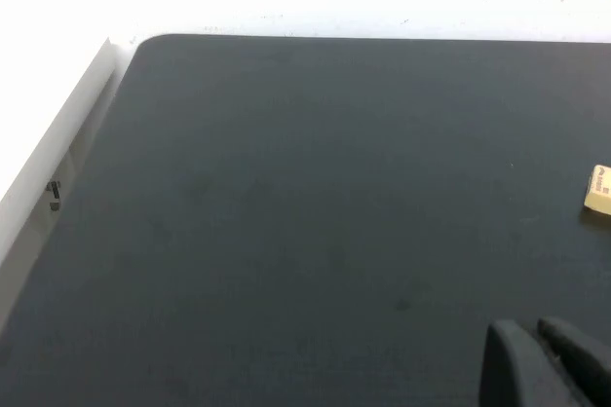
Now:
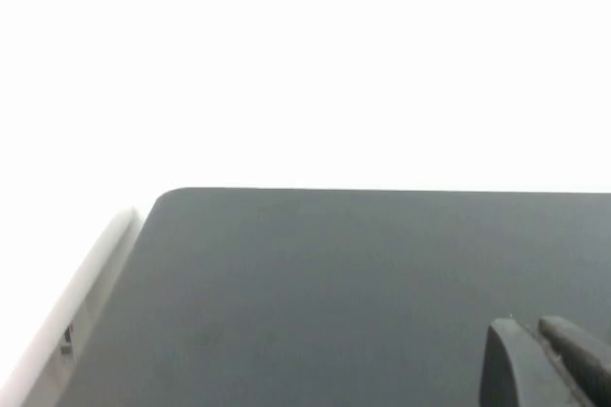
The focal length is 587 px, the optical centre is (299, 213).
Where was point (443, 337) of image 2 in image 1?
[442, 180]
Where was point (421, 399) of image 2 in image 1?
[416, 238]
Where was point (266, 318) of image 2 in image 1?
[257, 163]
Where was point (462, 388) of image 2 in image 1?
[458, 228]
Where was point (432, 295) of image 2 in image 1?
[431, 140]
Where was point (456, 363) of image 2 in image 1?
[453, 205]
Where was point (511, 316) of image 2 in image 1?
[513, 160]
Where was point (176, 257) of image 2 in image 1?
[161, 102]
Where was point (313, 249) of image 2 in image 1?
[307, 95]
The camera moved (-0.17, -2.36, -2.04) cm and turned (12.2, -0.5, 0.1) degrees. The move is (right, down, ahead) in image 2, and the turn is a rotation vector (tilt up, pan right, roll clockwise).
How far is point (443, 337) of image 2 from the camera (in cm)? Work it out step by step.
Match in image 1: (442, 180)
Lens distortion: small
Without the rotation = (442, 180) rotated by (-12.2, 0.5, -0.1) degrees = (449, 306)
Shift in y = 306 − 337 = -31 px
Pixels from centre = 306 − 213 = 93 px
Depth = (focal length × move down − pixels from centre × move ahead) ÷ shift = (587 × (-2.36) − 93 × (-2.04)) ÷ (-31) = (-1385.32 − (-189.72)) ÷ (-31) = -1195.6 ÷ (-31) = 38.6 cm
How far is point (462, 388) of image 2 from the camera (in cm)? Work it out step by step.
Match in image 1: (458, 228)
Lens distortion: small
Without the rotation = (458, 228) rotated by (-12.2, 0.5, -0.1) degrees = (468, 356)
Shift in y = 356 − 388 = -32 px
Pixels from centre = 356 − 213 = 143 px
Depth = (focal length × move down − pixels from centre × move ahead) ÷ shift = (587 × (-2.36) − 143 × (-2.04)) ÷ (-32) = (-1385.32 − (-291.72)) ÷ (-32) = -1093.6 ÷ (-32) = 34.2 cm
